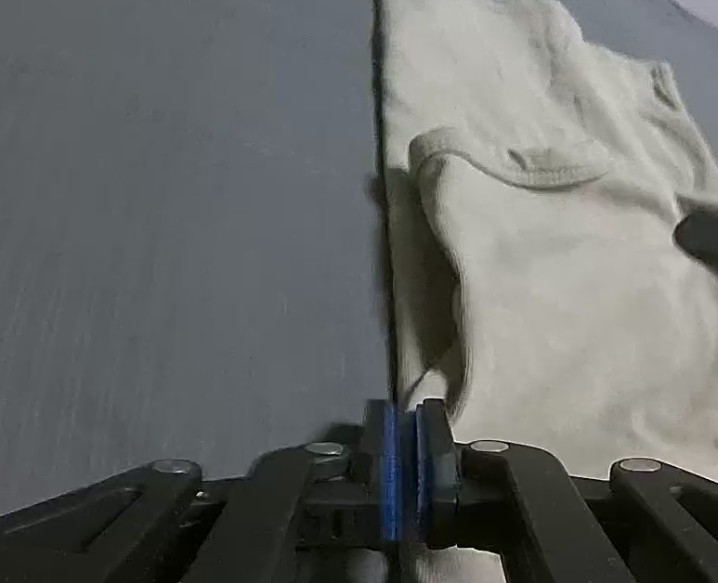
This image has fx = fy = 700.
Which is closer to the camera if you compare the spot at (368, 91) and the spot at (331, 426)? Answer: The spot at (331, 426)
Note to self: check how much farther the spot at (675, 312) is from the camera than the spot at (566, 370). (Unit: meters) Answer: 0.040m
distance from the spot at (153, 280) to the spot at (675, 312) (meters)? Answer: 0.169m
ok so the spot at (322, 359) and the spot at (437, 511), which one is further away from the camera in this shot Answer: The spot at (322, 359)
